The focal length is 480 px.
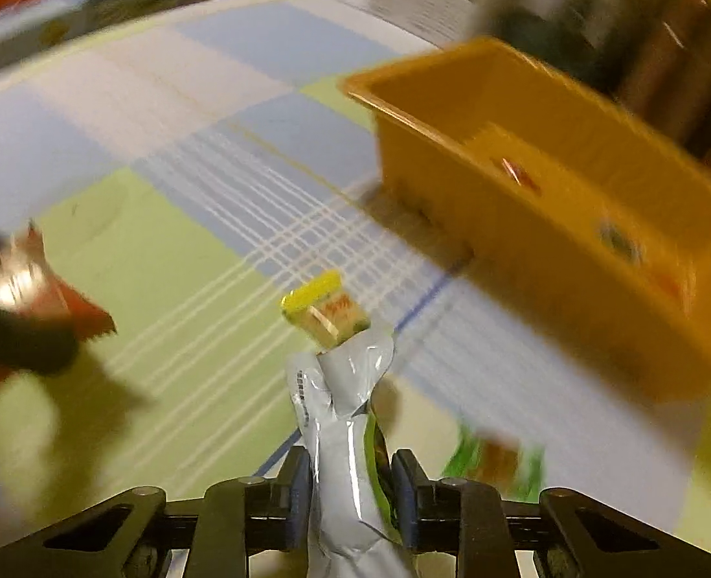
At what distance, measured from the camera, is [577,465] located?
0.18 metres

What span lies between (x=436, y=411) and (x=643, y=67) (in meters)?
0.41

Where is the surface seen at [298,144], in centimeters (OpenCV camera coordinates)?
(-3.5, -8.9, 28.7)

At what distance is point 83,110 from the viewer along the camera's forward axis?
273 mm

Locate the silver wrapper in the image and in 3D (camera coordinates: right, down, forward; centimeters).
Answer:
(346, 415), at (-0.3, 3.4, 12.9)

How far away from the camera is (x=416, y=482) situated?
9.7cm

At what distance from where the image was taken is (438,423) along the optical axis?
183mm

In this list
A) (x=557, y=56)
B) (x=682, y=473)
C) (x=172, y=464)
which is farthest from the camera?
(x=557, y=56)

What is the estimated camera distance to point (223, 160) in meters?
0.26

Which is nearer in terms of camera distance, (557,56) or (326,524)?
(326,524)

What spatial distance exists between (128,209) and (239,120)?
0.10m

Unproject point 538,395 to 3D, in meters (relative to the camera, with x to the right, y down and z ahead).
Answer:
(0.082, 0.046, 0.202)

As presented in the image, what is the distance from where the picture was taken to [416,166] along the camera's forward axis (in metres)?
0.24

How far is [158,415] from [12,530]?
0.07 meters

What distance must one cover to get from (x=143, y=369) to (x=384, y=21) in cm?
46.9

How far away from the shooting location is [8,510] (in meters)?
0.12

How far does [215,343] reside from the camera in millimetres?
186

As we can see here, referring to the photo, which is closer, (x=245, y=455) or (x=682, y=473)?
(x=245, y=455)
